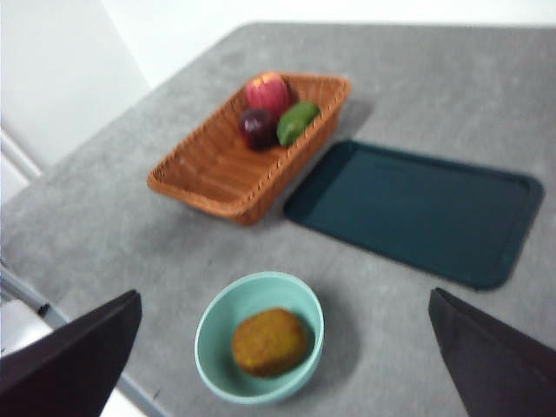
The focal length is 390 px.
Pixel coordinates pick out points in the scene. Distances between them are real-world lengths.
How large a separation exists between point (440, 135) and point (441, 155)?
1.61 inches

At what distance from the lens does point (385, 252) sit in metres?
0.422

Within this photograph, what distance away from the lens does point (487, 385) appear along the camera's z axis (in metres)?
0.093

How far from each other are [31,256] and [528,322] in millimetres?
645

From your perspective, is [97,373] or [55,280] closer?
[97,373]

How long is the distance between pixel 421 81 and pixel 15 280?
0.681 metres

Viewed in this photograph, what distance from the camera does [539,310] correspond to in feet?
1.144

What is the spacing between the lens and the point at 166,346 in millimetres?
426

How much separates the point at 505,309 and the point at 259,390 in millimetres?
233

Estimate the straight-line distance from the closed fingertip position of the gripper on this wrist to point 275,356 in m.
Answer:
0.243

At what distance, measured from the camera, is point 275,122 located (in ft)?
1.885

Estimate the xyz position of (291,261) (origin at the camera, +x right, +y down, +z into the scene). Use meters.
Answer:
(0.008, 0.064, 0.456)

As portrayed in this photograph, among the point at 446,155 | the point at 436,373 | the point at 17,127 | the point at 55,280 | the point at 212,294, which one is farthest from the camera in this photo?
the point at 17,127

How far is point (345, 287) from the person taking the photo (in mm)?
416

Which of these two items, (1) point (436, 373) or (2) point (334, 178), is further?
(2) point (334, 178)

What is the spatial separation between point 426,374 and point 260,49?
2.465 feet

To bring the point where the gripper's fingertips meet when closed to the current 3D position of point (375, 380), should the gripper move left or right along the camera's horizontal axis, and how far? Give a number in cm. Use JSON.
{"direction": "right", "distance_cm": 7.9}

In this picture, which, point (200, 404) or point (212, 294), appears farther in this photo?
point (212, 294)

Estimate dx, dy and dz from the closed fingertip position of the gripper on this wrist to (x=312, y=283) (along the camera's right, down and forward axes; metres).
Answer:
(0.029, 0.054, 0.307)

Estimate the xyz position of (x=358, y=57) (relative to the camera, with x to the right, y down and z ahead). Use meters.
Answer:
(0.136, -0.279, 0.732)

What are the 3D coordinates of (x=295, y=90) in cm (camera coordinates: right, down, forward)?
(1.7, -18.8, 63.0)

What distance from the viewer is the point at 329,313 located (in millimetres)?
401

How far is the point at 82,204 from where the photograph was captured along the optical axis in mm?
650

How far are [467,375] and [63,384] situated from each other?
9.7 cm

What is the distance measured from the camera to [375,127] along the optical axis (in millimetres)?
581

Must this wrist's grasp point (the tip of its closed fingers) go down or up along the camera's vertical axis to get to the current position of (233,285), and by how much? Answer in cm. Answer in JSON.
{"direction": "down", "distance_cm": 4.7}

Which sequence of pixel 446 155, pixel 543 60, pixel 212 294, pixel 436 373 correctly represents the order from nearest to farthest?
pixel 436 373 < pixel 212 294 < pixel 446 155 < pixel 543 60
